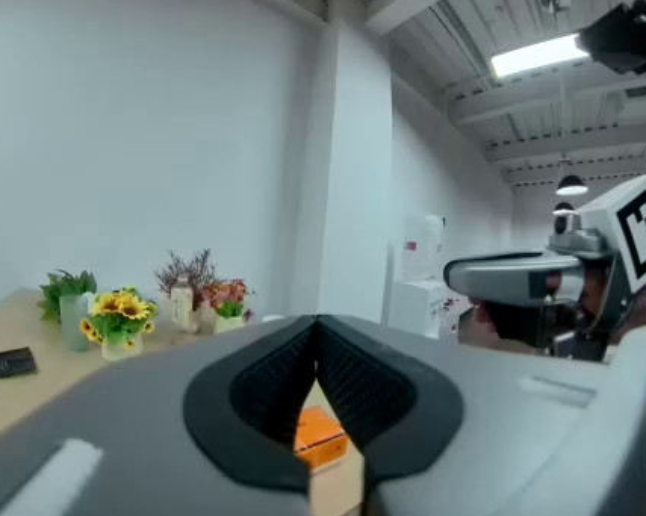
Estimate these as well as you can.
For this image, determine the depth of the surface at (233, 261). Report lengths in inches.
roughly 43.5 in

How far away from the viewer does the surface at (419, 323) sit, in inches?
roughly 57.3 in

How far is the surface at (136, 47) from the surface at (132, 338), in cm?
roughly 123.0 cm

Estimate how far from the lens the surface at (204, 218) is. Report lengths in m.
roughly 0.985 m

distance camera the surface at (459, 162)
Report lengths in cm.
roughly 268.9 cm

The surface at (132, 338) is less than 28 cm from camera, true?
no

